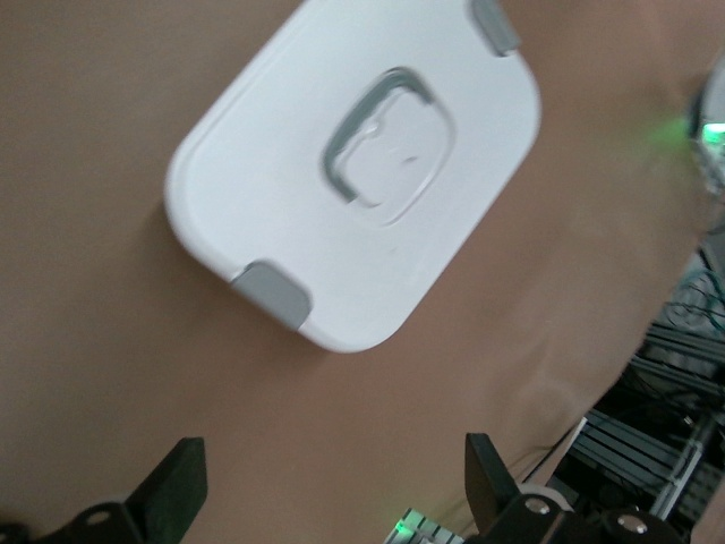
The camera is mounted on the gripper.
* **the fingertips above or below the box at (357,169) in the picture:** below
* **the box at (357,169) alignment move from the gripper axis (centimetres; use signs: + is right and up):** 0.3, 13.2
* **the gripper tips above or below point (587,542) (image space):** above
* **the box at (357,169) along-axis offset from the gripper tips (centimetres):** 20.4
